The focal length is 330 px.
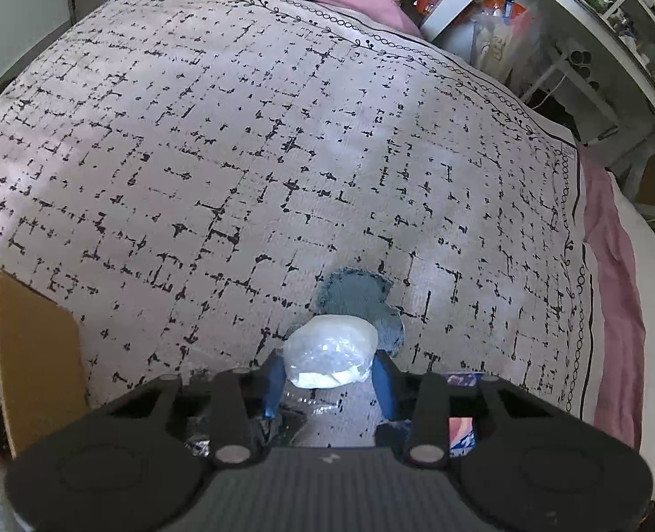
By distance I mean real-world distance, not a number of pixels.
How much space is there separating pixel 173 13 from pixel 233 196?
31.0 centimetres

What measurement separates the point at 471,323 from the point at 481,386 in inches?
6.35

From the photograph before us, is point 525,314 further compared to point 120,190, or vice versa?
point 525,314

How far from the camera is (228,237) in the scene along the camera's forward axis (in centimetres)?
21.6

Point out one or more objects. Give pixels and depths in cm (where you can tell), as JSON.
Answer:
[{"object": "patterned bedspread", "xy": [245, 160], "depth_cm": 24.6}, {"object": "open cardboard box", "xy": [36, 351]}]

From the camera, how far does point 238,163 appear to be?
24.3cm

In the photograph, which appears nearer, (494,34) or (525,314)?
(525,314)

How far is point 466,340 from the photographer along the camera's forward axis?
0.23m

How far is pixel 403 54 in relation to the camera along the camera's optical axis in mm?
360

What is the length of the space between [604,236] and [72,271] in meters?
0.62

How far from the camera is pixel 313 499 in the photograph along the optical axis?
47mm

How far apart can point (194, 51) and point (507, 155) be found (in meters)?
0.37

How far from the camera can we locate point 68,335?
145 mm

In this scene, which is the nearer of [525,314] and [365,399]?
[365,399]

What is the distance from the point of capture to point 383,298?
0.687 feet

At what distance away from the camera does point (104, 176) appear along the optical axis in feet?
0.69

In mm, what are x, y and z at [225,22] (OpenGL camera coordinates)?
(-124, 297, -307)

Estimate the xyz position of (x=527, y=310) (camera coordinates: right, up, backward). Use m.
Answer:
(0.183, -0.039, -0.261)
